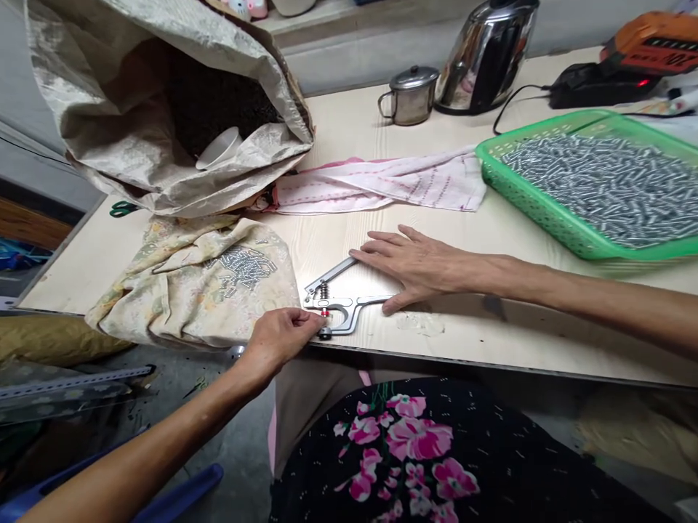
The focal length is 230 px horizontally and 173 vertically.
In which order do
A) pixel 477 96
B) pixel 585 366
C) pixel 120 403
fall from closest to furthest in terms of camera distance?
pixel 585 366
pixel 477 96
pixel 120 403

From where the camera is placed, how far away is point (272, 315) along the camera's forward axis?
0.25 metres

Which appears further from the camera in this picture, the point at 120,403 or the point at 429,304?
the point at 120,403

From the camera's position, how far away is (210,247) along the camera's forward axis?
363mm

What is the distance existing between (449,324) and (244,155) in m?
0.41

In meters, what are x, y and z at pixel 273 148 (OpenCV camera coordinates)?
(-0.119, -0.234, 0.341)

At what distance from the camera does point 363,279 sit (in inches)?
13.42

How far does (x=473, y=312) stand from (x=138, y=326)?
0.48 meters

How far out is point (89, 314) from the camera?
34.0 cm

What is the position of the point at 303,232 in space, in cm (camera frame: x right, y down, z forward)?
(-8.3, -7.0, 39.8)

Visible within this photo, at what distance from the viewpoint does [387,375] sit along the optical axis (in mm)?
385

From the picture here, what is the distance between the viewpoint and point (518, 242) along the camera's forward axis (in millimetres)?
347

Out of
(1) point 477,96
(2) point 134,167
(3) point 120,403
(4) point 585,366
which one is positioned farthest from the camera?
(3) point 120,403

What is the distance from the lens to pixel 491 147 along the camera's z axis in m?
0.36

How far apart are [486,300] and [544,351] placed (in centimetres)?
8.4

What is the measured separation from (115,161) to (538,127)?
0.62 m

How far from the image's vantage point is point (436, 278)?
241 millimetres

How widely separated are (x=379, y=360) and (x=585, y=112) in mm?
574

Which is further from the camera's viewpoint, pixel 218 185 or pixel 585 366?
pixel 218 185

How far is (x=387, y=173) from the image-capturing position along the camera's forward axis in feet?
1.27

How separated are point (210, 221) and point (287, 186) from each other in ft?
0.53

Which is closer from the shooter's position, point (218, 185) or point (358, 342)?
point (358, 342)

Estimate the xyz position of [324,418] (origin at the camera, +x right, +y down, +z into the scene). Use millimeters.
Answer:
(-37, 300, 328)
